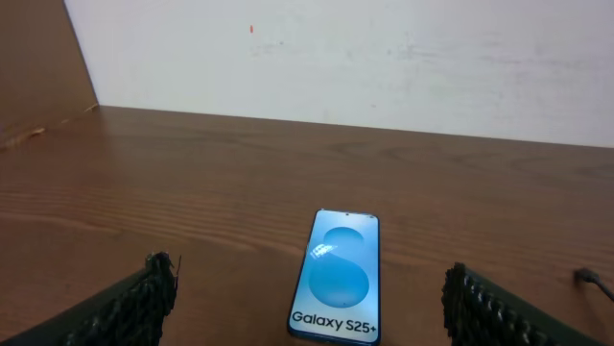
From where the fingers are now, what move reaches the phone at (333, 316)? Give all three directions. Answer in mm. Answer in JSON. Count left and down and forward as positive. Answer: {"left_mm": -20, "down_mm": 143, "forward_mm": 105}
